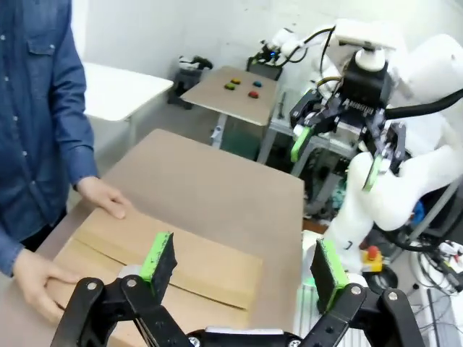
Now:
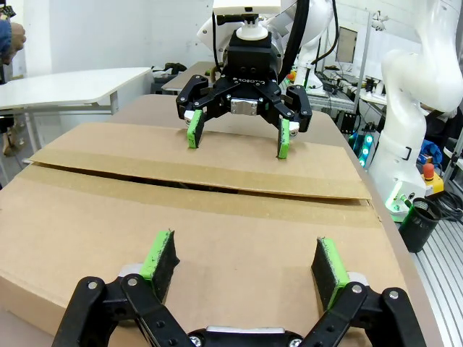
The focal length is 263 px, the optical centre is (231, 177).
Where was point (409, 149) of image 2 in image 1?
[351, 243]
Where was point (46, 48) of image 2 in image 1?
[81, 37]
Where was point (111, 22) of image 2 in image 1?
[148, 13]
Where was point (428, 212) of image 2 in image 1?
hidden
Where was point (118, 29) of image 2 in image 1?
[153, 20]
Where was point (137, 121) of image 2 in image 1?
[146, 167]
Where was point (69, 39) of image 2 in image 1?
[104, 29]
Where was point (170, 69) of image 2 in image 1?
[197, 63]
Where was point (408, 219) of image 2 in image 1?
hidden
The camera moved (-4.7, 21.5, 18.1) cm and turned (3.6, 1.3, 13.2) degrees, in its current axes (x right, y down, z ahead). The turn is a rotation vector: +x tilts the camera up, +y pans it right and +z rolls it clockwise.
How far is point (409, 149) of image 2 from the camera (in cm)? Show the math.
In image 1: (351, 243)
Lens distortion: too large to triangulate
Depth: about 51.3 cm
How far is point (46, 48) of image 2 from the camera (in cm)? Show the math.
In image 1: (81, 37)
Lens distortion: too large to triangulate
Depth: about 117.9 cm
